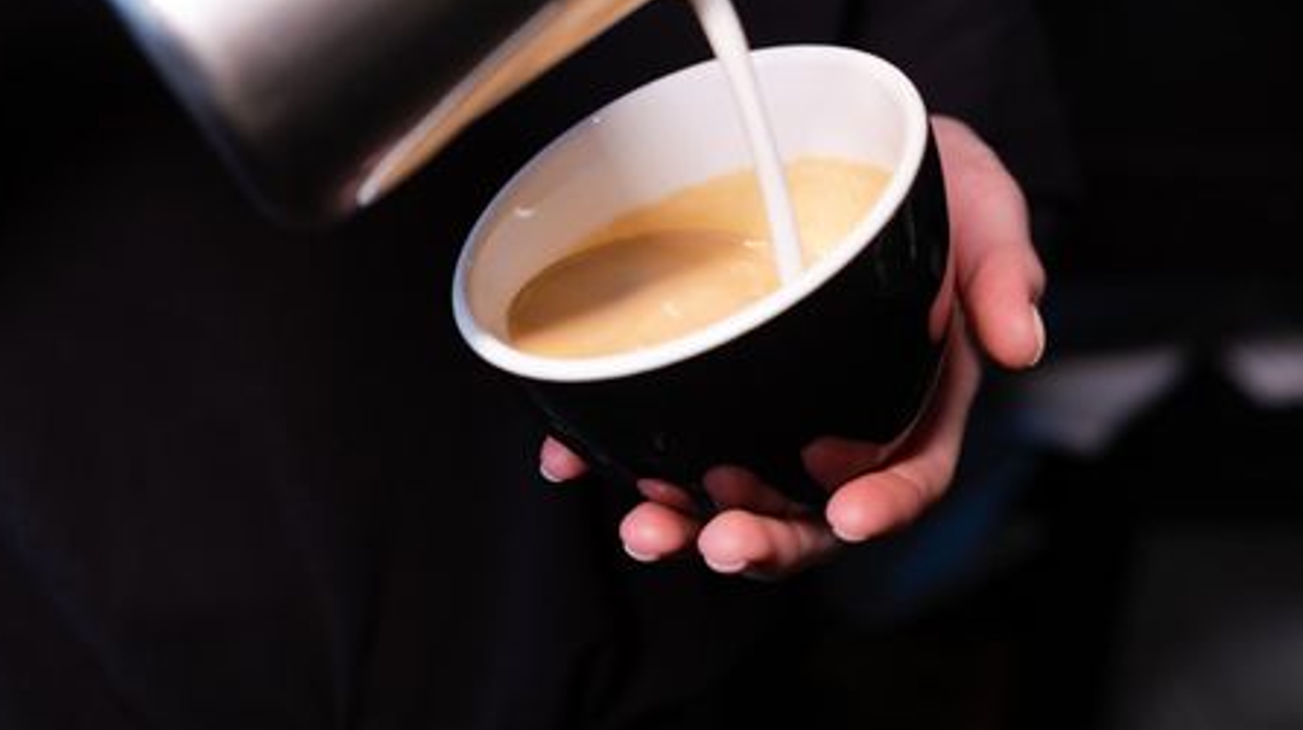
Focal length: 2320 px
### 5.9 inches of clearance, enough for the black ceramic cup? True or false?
True

